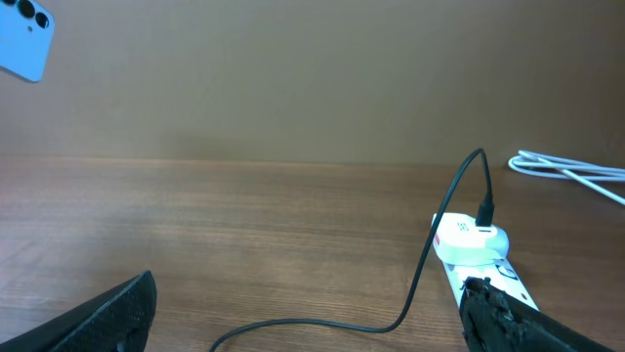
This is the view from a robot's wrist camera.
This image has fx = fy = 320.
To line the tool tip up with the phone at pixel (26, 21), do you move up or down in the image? up
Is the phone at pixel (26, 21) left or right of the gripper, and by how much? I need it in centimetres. 24.2 cm to the left
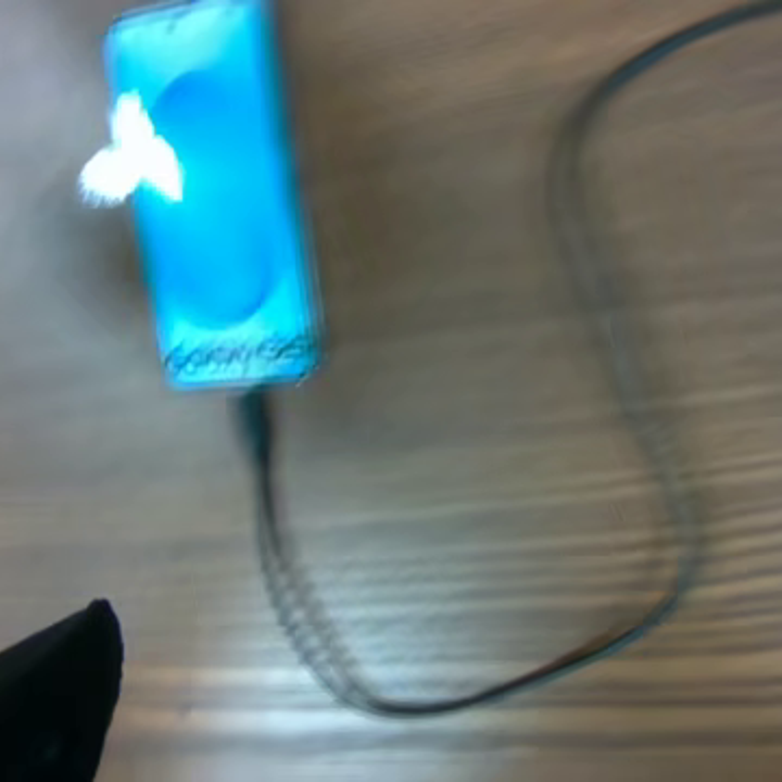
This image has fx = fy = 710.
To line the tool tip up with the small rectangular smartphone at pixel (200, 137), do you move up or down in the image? up
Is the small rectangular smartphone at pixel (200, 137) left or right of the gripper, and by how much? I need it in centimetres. 10.2 cm to the left
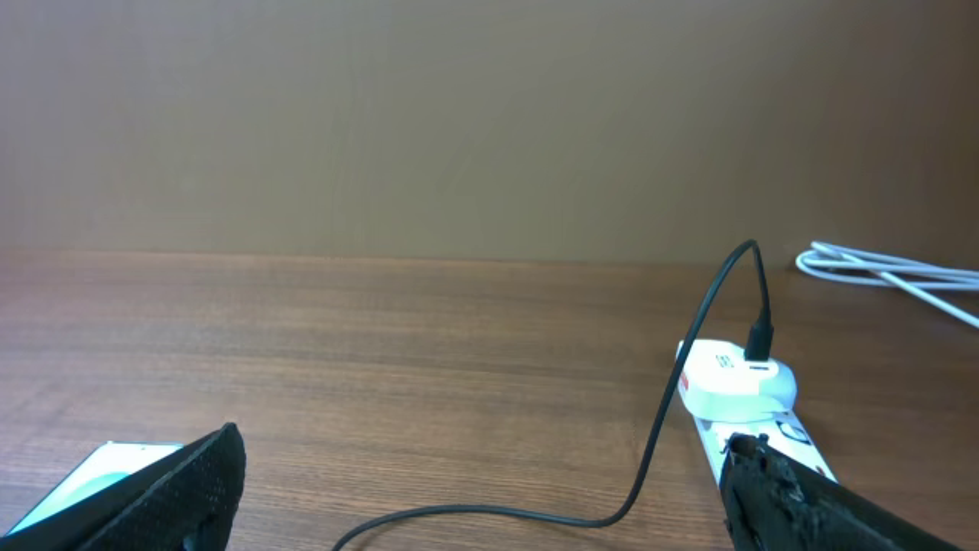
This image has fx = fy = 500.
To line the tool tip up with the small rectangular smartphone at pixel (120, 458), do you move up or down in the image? down
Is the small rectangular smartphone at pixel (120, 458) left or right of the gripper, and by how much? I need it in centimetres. 25.3 cm to the left
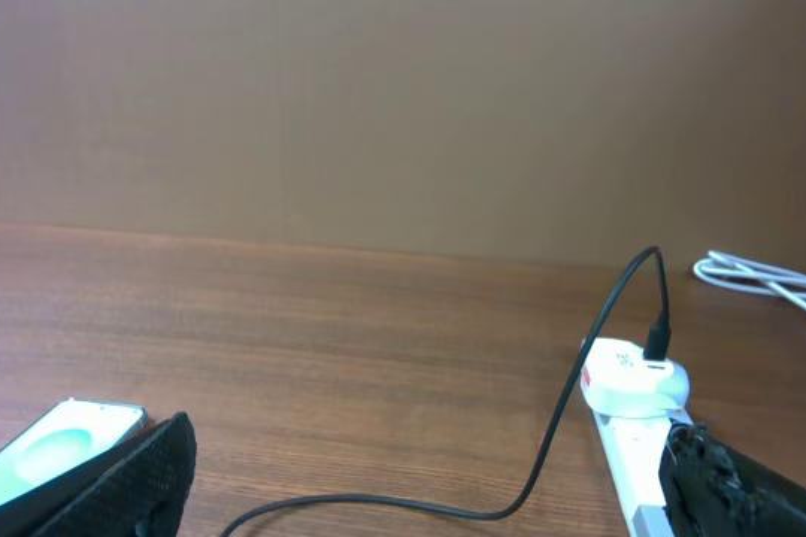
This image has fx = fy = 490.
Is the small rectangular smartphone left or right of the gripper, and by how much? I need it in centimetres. 23.7 cm to the left
